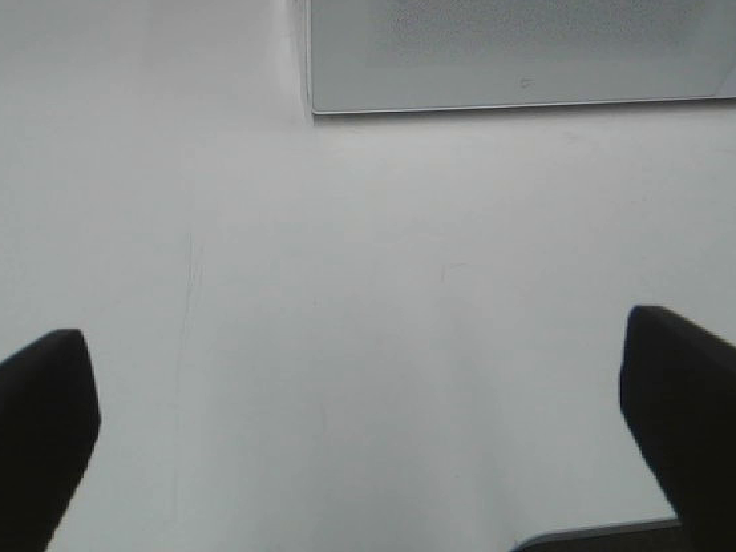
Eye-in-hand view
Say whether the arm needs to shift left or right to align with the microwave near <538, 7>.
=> For alignment with the microwave near <538, 7>, the direction of travel is right.
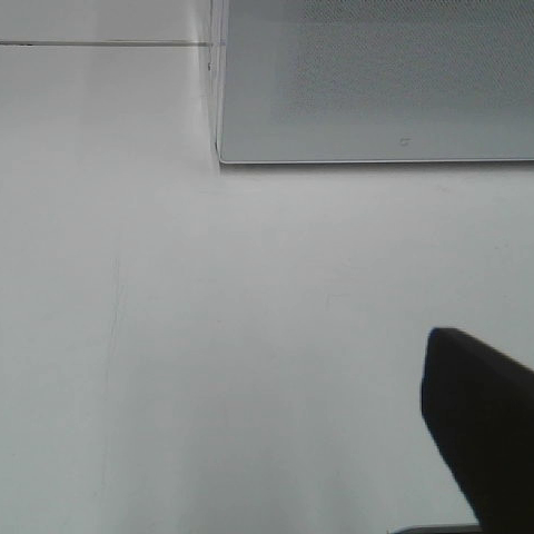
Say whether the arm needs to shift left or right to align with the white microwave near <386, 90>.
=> For alignment with the white microwave near <386, 90>, the direction of travel is right.
